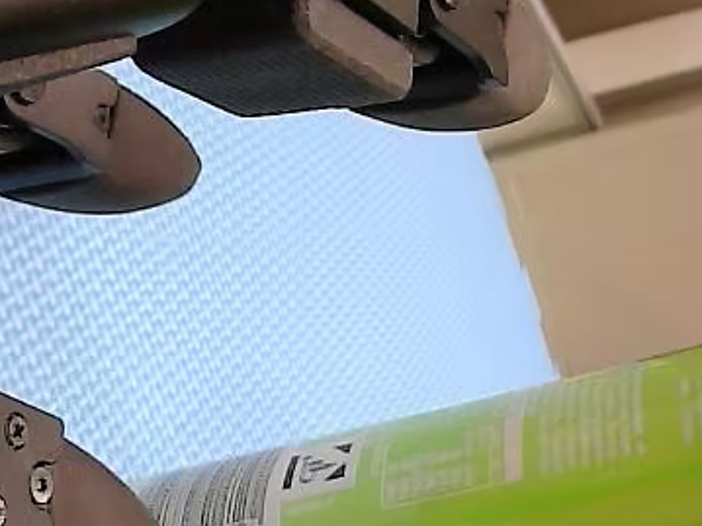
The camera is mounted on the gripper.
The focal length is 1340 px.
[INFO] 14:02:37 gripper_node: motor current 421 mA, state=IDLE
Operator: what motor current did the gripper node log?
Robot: 421 mA
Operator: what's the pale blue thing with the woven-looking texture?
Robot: It looks like a textured mat or liner, though I can't tell exactly which.
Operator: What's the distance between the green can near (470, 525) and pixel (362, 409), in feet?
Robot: 0.7
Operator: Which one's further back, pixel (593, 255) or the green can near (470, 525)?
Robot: pixel (593, 255)
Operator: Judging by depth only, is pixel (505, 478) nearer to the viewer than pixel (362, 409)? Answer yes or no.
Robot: yes
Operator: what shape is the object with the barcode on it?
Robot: Cylindrical, like a tube or can
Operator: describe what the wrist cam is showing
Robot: A close-up of dark metal gripper parts around a light blue textured surface, with a green printed cylinder at the bottom right and beige surfaces behind.
